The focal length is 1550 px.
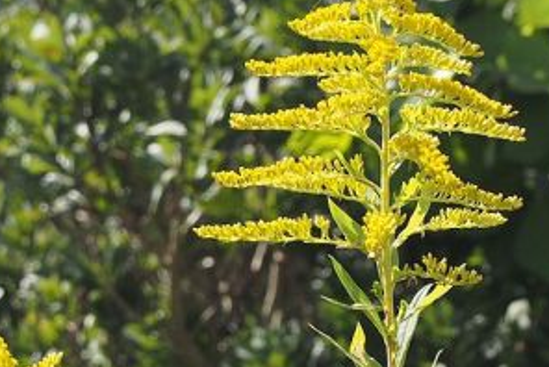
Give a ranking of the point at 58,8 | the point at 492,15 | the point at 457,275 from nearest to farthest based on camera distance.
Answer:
the point at 457,275 < the point at 492,15 < the point at 58,8

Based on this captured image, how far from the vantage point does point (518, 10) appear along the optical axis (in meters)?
3.49

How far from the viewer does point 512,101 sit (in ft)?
11.2

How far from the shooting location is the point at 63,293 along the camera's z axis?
4089mm

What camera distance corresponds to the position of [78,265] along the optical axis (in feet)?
13.3

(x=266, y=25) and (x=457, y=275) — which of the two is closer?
(x=457, y=275)

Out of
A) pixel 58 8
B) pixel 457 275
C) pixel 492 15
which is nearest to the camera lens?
pixel 457 275

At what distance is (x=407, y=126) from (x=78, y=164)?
8.18 ft

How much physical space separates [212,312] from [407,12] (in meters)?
2.77

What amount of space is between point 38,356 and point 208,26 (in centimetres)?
95

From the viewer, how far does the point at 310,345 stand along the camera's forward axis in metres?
3.81

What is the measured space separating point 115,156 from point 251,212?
44cm

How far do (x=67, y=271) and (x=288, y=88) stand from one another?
2.77 feet

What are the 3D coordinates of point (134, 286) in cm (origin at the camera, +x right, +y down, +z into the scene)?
(-38, 28, 422)

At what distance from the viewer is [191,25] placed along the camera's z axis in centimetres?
388

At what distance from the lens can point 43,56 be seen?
3875 millimetres

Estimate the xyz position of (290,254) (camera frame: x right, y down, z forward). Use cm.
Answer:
(4, 20, 427)

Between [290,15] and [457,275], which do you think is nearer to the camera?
[457,275]

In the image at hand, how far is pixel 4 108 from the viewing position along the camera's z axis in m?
4.21

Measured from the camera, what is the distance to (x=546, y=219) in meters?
3.50

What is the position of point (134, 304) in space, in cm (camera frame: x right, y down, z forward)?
(-38, 33, 423)

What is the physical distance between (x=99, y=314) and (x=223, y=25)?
0.86m
